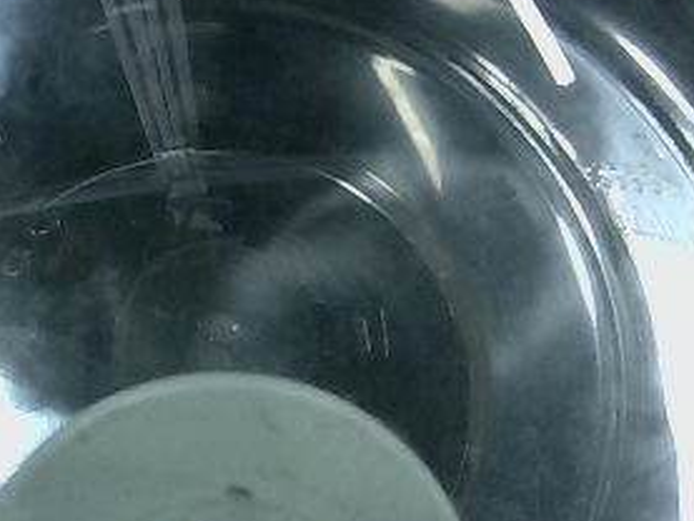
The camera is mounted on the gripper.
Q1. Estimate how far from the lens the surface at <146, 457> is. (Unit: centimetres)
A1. 15.2cm

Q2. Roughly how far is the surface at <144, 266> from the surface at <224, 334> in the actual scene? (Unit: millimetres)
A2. 23mm

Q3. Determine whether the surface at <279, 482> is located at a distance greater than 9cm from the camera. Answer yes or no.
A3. Yes

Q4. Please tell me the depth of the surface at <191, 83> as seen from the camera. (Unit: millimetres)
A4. 246mm

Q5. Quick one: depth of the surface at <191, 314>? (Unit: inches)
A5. 10.2in

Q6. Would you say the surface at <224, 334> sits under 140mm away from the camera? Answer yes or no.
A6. No

